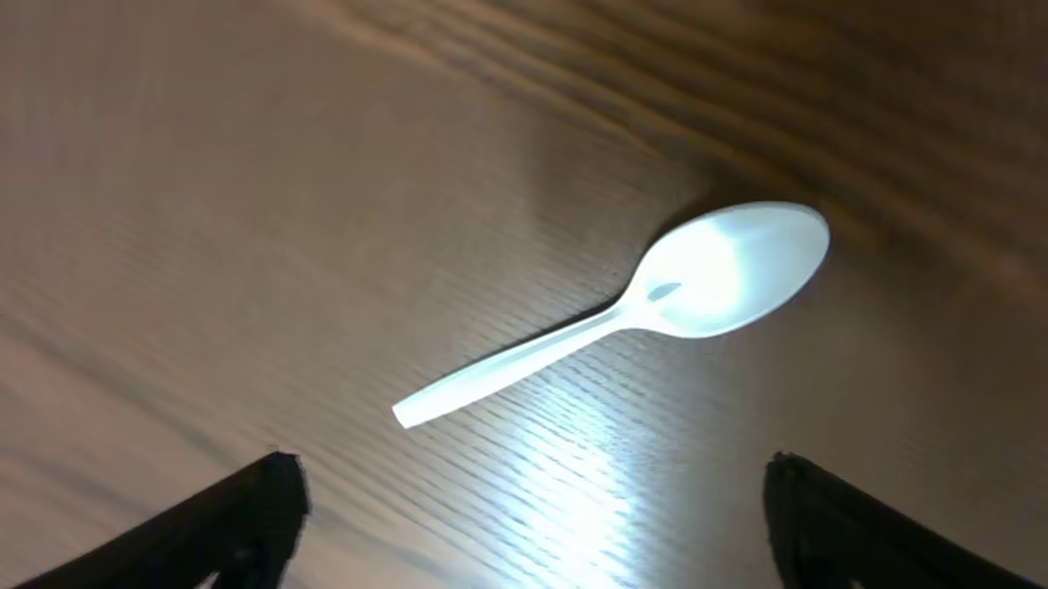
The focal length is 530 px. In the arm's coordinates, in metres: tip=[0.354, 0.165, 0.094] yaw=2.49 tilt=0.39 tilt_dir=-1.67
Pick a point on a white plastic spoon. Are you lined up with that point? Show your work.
White plastic spoon: at (732, 262)
Going straight down, the gripper lands at: (586, 353)
Gap right in the picture ≈ 0.047 m
Gap up in the picture ≈ 0.036 m
Picture right, in the arm's axes = (cos(yaw), sin(yaw)) = (cos(2.49), sin(2.49)) = (-0.795, 0.606)
Picture up, in the arm's axes = (-sin(yaw), cos(yaw)) = (-0.606, -0.795)
Move = gap right · picture right + gap up · picture up = 0.047 · (-0.795, 0.606) + 0.036 · (-0.606, -0.795) = (-0.059, 0.000) m
New position = tip + move = (0.354, 0.165) + (-0.059, 0.000) = (0.295, 0.165) m
Distance to move = √((-0.059)² + 0.000²) = 0.059 m
Lined up (within 0.02 m)? 0.059 ≥ 0.02, so no
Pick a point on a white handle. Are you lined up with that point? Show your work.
White handle: at (485, 377)
Going straight down, the gripper lands at: (586, 353)
Gap right in the picture ≈ -0.039 m
Gap up in the picture ≈ -0.011 m
Picture right, in the arm's axes = (cos(yaw), sin(yaw)) = (cos(2.49), sin(2.49)) = (-0.795, 0.606)
Picture up, in the arm's axes = (-sin(yaw), cos(yaw)) = (-0.606, -0.795)
Move = gap right · picture right + gap up · picture up = -0.039 · (-0.795, 0.606) + (-0.011) · (-0.606, -0.795) = (0.038, -0.015) m
New position = tip + move = (0.354, 0.165) + (0.038, -0.015) = (0.392, 0.150) m
Distance to move = √(0.038² + (-0.015)²) = 0.041 m
Lined up (within 0.02 m)? 0.041 ≥ 0.02, so no
